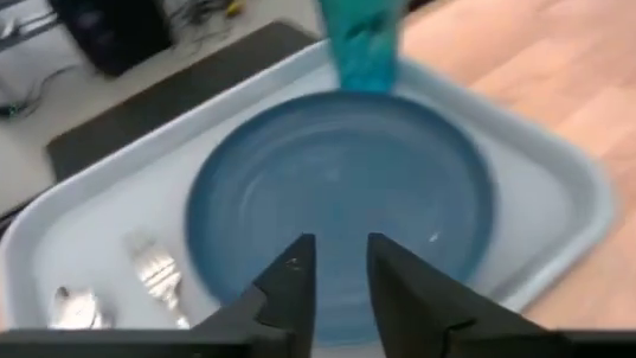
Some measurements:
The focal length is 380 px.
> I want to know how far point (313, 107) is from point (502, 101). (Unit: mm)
194 mm
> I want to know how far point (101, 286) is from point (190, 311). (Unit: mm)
87 mm
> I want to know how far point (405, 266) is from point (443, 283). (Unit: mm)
11 mm
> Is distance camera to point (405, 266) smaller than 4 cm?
no
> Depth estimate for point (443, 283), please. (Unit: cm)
7.5 cm
